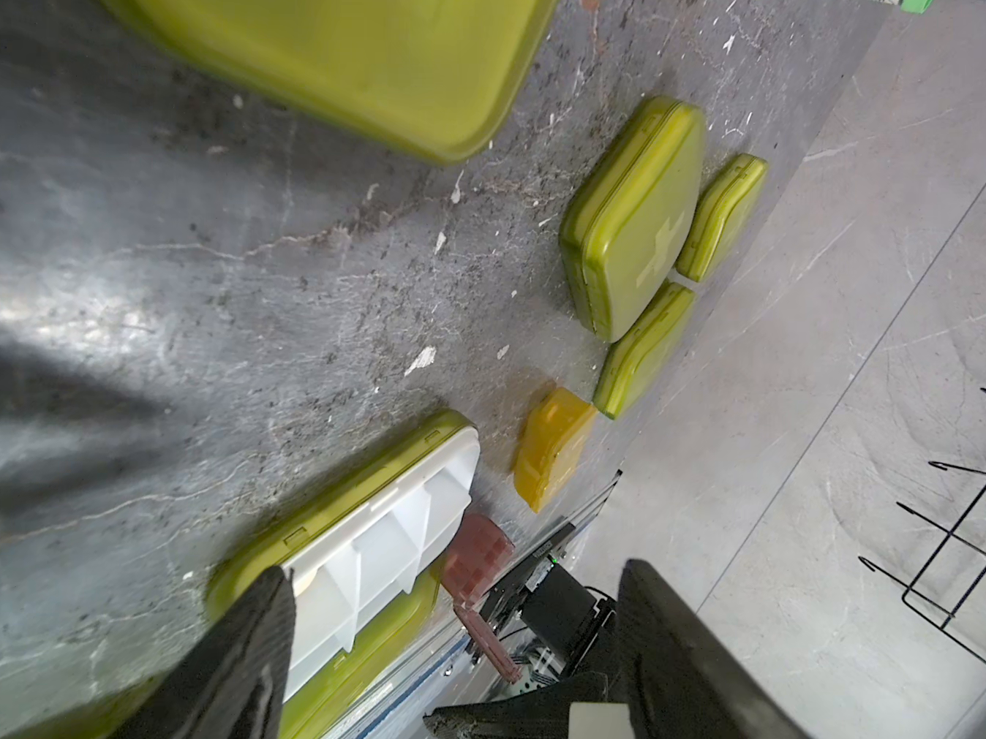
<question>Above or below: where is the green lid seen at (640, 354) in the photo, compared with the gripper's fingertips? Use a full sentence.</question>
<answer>The green lid seen at (640, 354) appears above the gripper's fingertips in the photo.</answer>
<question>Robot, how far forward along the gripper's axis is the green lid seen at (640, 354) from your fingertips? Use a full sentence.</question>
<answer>Along where the gripper points, the separation between its tips and the green lid seen at (640, 354) is 0.208 metres.</answer>
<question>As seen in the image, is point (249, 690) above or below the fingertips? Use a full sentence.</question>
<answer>Point (249, 690) appears below the fingertips in the image.</answer>
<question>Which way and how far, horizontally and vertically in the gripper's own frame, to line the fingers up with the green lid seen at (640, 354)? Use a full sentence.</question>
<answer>The alignment correction needed for the green lid seen at (640, 354) in the gripper's own frame is 0.118 metres to the right and 0.072 metres down.</answer>
